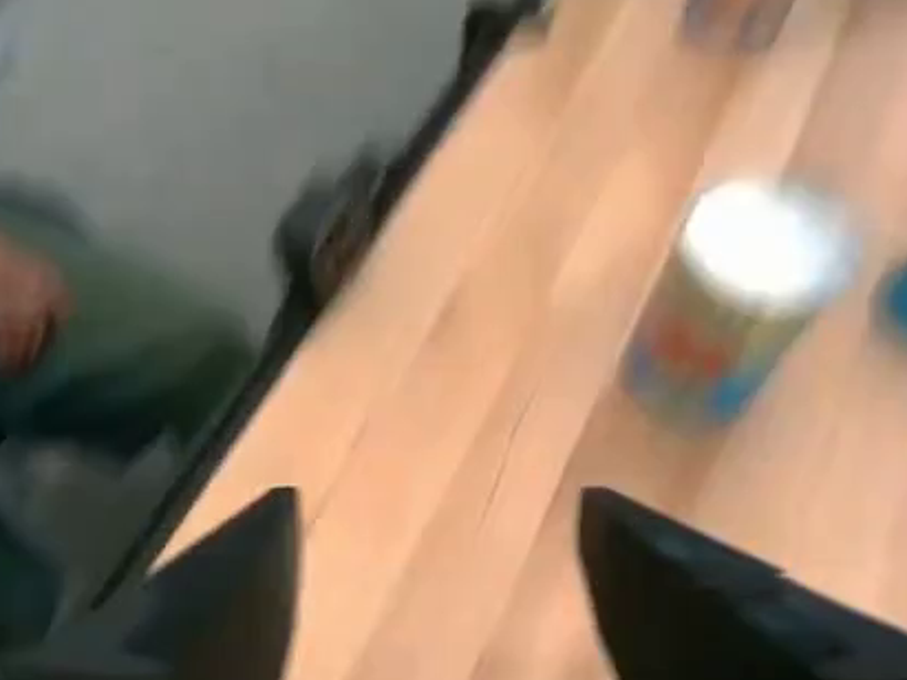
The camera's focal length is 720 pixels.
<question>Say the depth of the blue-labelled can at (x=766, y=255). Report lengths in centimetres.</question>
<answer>About 27.7 cm.</answer>
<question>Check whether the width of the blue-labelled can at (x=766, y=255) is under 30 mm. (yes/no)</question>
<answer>No.</answer>
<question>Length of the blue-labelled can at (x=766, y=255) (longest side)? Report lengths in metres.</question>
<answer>About 0.114 m.</answer>
